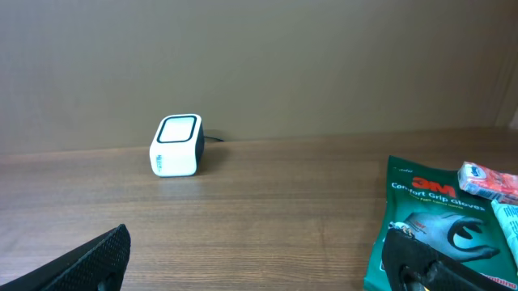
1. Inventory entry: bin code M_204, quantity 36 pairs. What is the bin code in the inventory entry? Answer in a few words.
M_204
2. How far must I push the gripper forward so the fingertips line up with the red-and-white packet near (486, 179)? (Unit: millimetres) Answer in a sentence.
To be level with the red-and-white packet near (486, 179), the gripper must still advance 251 mm.
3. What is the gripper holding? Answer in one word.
Nothing
4. What direction, left or right, puts the gripper in line with the red-and-white packet near (486, 179)? Answer in a sentence.
In this image, the red-and-white packet near (486, 179) sits on the gripper's right.
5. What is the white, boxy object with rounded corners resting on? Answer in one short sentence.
The white, boxy object is on a brown wood-look surface.
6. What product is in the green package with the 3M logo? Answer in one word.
Gloves
